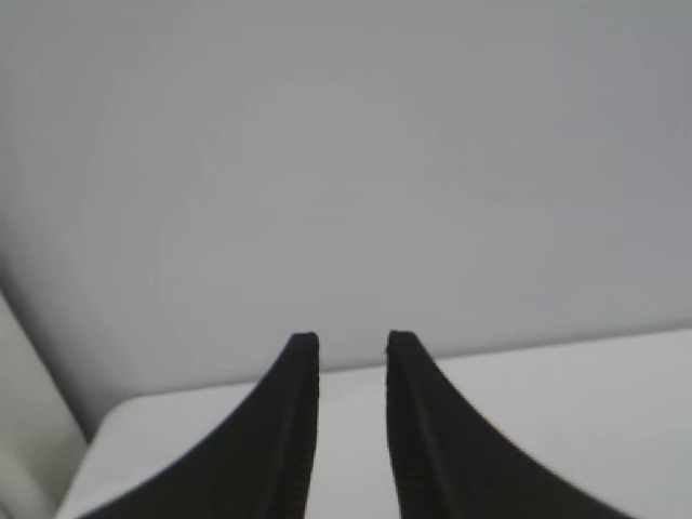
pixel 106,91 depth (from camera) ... 41 cm
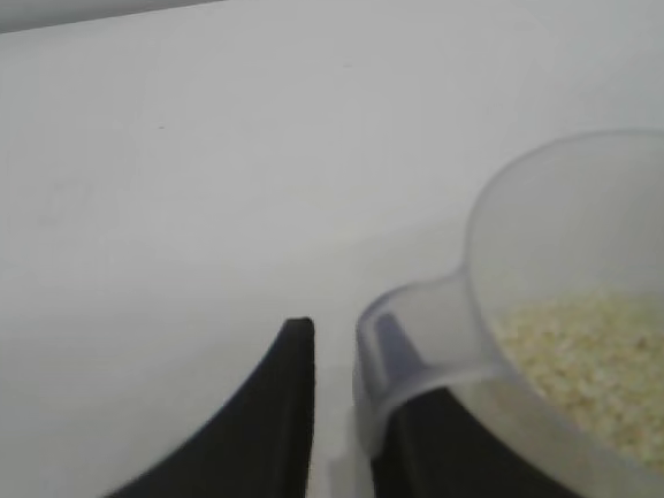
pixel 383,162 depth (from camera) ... 23 cm
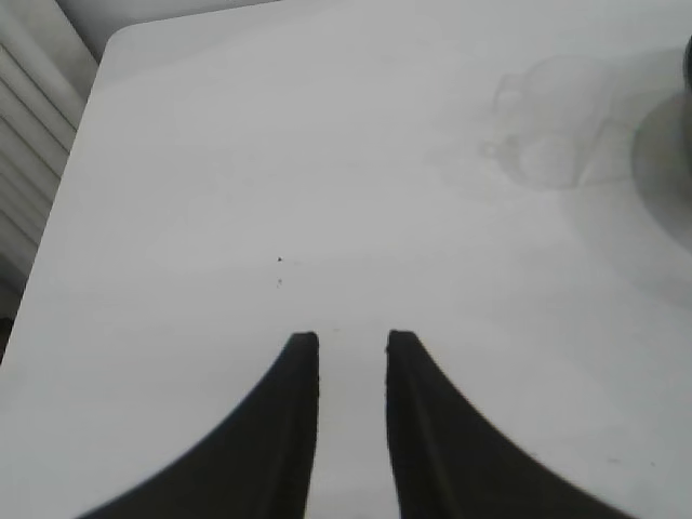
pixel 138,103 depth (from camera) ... 55 cm
